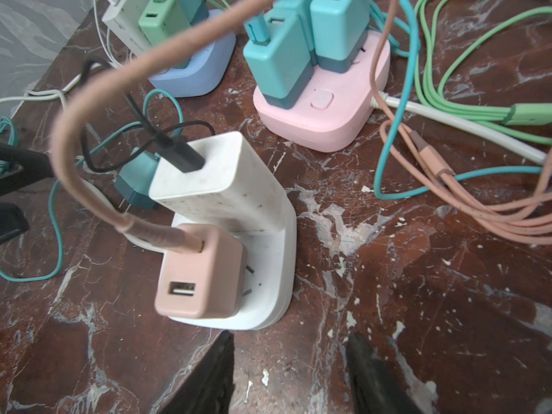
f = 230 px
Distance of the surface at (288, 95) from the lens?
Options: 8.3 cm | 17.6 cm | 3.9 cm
17.6 cm
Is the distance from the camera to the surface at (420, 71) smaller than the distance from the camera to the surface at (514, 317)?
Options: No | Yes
No
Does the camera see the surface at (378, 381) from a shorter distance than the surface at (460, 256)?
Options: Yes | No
Yes
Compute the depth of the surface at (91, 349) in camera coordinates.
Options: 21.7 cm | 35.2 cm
21.7 cm
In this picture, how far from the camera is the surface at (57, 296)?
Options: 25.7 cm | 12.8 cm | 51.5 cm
25.7 cm
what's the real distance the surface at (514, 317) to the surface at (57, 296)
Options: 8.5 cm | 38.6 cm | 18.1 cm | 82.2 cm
38.6 cm
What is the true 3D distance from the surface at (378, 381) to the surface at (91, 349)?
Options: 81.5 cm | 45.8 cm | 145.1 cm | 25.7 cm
25.7 cm
